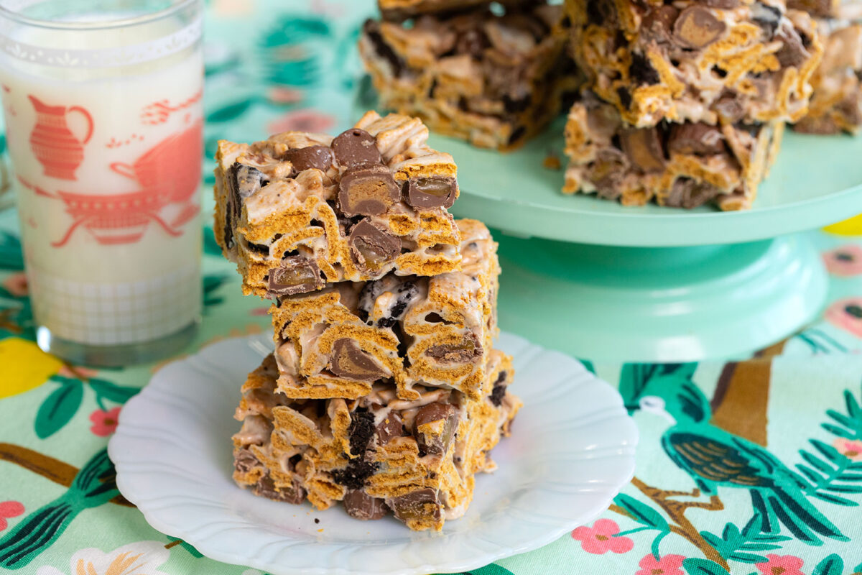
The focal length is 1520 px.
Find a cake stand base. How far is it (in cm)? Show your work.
Position in the image: (658, 297)
Endpoints: (500, 297), (826, 292)
Size in pixels = √((826 - 500)² + (297 - 292)²) = 326 px
True size ≈ 13.1 cm
Depth = focal length × true size / size in pixels = 1520 × 13.1 / 326 = 61.1 cm
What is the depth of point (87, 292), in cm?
57.2
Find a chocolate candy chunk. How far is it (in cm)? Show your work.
Position in the image: (695, 139)
Endpoints: (669, 138), (723, 141)
Size in pixels = √((723 - 669)² + (141 - 138)²) = 54 px
True size ≈ 2.0 cm
Depth = focal length × true size / size in pixels = 1520 × 2.0 / 54 = 56.3 cm
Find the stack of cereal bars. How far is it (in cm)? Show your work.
Position in the image: (366, 321)
Endpoints: (327, 136), (414, 528)
Size in pixels = √((414 - 327)² + (528 - 136)²) = 402 px
True size ≈ 12.6 cm
Depth = focal length × true size / size in pixels = 1520 × 12.6 / 402 = 47.6 cm
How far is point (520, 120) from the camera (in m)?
0.620
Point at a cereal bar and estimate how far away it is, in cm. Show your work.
Position in the image: (373, 445)
Endpoints: (233, 451), (508, 433)
Size in pixels = √((508 - 233)² + (451 - 433)²) = 276 px
True size ≈ 8.9 cm
Depth = focal length × true size / size in pixels = 1520 × 8.9 / 276 = 49.0 cm
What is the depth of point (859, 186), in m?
0.569
